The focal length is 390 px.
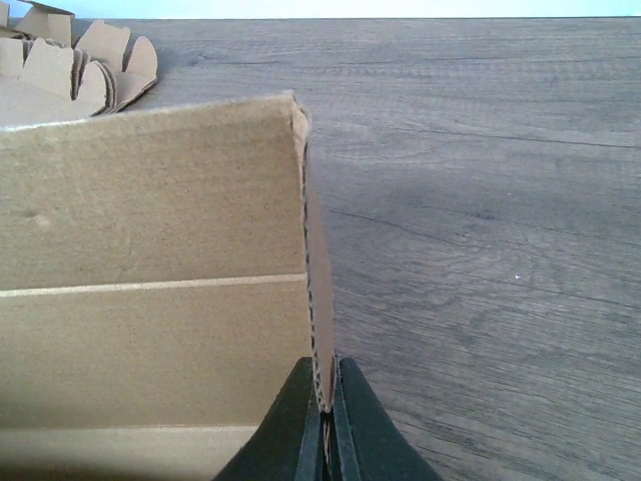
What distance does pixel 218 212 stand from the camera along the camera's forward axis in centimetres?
8.3

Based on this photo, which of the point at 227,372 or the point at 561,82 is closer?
the point at 227,372

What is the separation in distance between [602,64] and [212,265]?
358 mm

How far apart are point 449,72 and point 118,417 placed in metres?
0.337

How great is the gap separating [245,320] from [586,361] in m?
0.166

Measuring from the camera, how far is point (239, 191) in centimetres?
7.9

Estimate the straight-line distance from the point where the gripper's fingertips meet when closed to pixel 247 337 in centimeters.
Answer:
3.2

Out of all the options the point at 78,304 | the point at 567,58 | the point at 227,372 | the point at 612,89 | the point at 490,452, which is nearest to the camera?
the point at 78,304

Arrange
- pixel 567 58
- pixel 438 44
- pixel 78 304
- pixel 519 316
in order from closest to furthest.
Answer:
pixel 78 304 < pixel 519 316 < pixel 567 58 < pixel 438 44

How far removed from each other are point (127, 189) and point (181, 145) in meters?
0.017

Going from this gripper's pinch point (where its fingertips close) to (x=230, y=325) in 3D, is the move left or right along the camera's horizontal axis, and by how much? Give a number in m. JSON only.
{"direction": "left", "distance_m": 0.027}

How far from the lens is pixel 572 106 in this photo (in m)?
0.284

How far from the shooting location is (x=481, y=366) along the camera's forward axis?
7.41 inches

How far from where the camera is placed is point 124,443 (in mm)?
169

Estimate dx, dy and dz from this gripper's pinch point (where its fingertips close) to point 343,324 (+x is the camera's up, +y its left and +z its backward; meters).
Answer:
(-0.011, -0.012, -0.116)

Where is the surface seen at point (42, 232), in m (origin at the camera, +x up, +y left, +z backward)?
(0.002, 0.063, -0.089)

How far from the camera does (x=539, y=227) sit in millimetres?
228

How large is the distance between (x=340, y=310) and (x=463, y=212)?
100 mm

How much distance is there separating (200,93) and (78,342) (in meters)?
0.301

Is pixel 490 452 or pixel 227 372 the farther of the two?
pixel 490 452

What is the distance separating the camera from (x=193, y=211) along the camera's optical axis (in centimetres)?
8.3

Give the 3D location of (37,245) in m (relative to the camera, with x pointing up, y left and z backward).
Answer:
(-0.001, 0.067, -0.092)

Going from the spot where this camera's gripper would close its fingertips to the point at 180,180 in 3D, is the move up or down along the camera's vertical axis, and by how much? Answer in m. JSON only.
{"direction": "up", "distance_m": 0.046}

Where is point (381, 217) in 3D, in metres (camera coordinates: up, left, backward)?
(0.014, -0.040, -0.250)

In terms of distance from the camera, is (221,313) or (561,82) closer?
(221,313)

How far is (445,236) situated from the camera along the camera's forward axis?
234mm

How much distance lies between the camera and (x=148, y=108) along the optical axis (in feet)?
1.206
